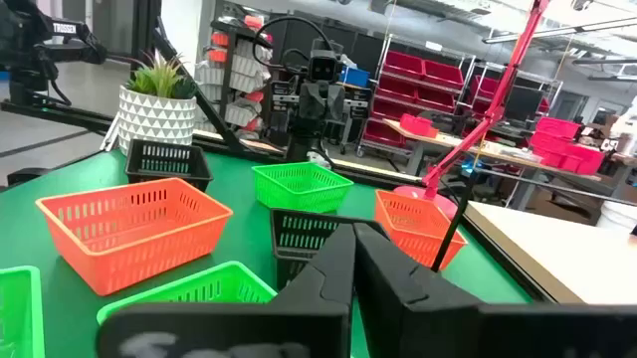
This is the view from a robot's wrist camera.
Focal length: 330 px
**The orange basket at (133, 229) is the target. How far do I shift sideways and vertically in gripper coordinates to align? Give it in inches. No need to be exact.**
Move the gripper 9 inches left and 5 inches down.

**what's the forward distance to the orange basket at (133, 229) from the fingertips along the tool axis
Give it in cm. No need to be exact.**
Roughly 24 centimetres ahead of the tips.

